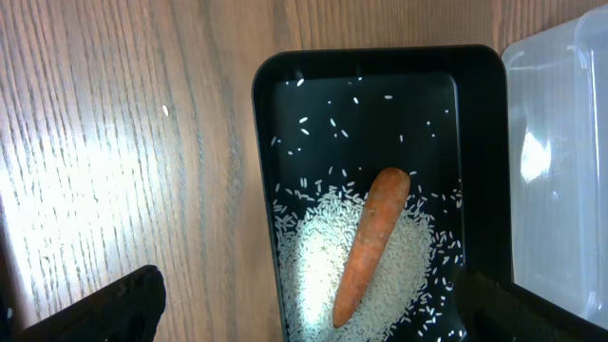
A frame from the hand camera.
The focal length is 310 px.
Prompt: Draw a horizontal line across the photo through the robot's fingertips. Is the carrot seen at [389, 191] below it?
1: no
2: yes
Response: 1

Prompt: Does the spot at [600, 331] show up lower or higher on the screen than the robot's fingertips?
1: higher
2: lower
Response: 2

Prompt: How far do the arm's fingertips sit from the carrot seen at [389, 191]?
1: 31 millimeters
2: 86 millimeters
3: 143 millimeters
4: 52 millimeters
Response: 3

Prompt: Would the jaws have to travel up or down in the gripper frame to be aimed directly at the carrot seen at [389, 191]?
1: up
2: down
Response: 2

